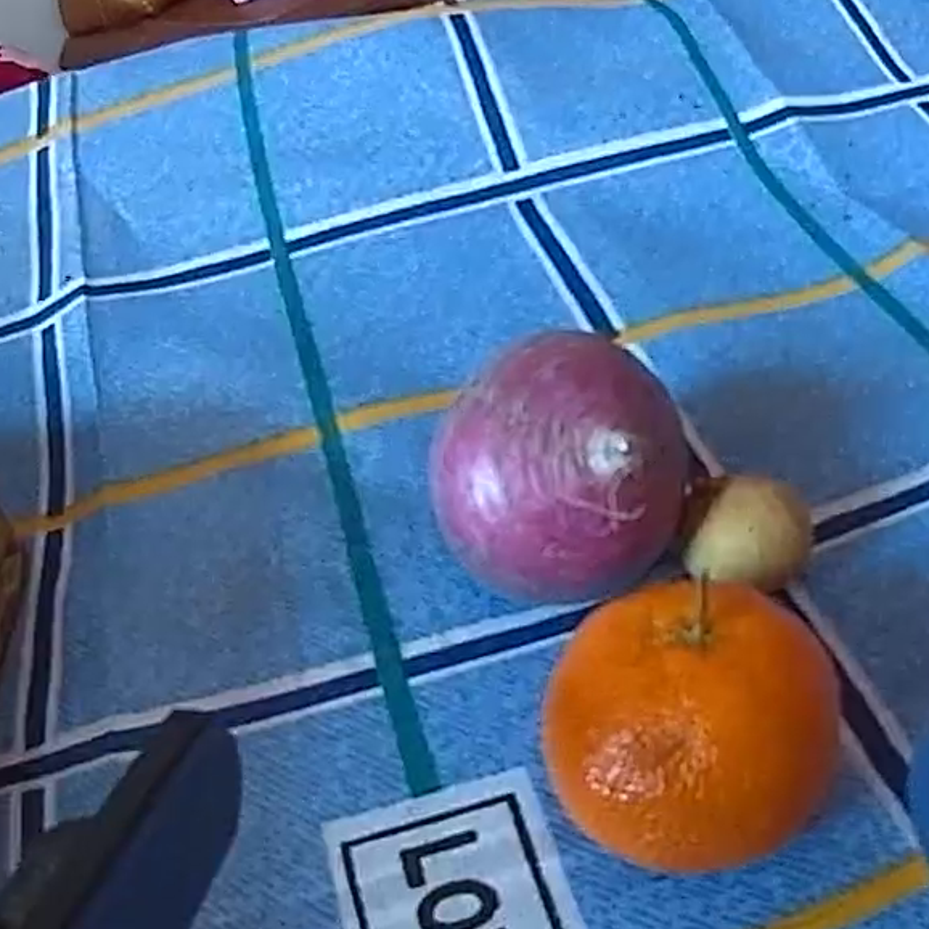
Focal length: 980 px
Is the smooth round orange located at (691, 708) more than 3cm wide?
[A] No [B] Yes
[B] Yes
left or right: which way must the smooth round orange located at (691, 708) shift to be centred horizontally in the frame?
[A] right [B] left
[B] left
